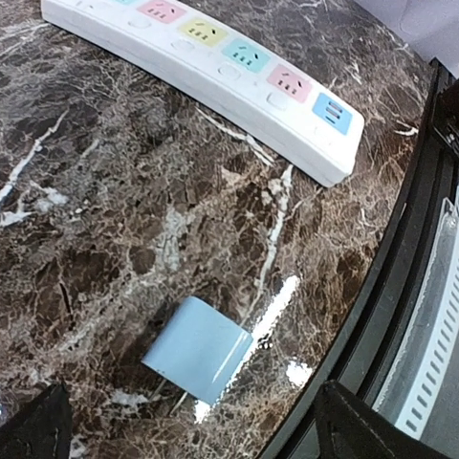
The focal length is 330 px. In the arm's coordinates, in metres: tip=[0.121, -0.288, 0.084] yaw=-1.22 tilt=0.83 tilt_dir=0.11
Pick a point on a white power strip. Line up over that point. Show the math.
White power strip: pixel (267, 96)
Spot straight below the gripper: (159, 384)
Error right in the image ≈ 0.068 m
Error up in the image ≈ 0.189 m
Image right, in the arm's axes = (cos(yaw), sin(yaw)) = (cos(-1.22), sin(-1.22)) = (0.344, -0.939)
Image up, in the arm's axes = (-sin(yaw), cos(yaw)) = (0.939, 0.344)
Move = error right * image right + error up * image up = 0.068 * (0.344, -0.939) + 0.189 * (0.939, 0.344) = (0.201, 0.001) m
Goal = tip + move = (0.121, -0.288) + (0.201, 0.001) = (0.322, -0.287) m
Length of the move = sqrt(0.201^2 + 0.001^2) = 0.201 m
Lined up already (within 0.02 m)? 0.201 >= 0.02, so no
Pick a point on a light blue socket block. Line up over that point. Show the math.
Light blue socket block: pixel (201, 348)
Spot straight below the gripper: (159, 384)
Error right in the image ≈ 0.016 m
Error up in the image ≈ 0.020 m
Image right, in the arm's axes = (cos(yaw), sin(yaw)) = (cos(-1.22), sin(-1.22)) = (0.344, -0.939)
Image up, in the arm's axes = (-sin(yaw), cos(yaw)) = (0.939, 0.344)
Move = error right * image right + error up * image up = 0.016 * (0.344, -0.939) + 0.020 * (0.939, 0.344) = (0.024, -0.008) m
Goal = tip + move = (0.121, -0.288) + (0.024, -0.008) = (0.145, -0.296) m
Length of the move = sqrt(0.024^2 + (-0.008)^2) = 0.025 m
Lined up already (within 0.02 m)? 0.025 >= 0.02, so no
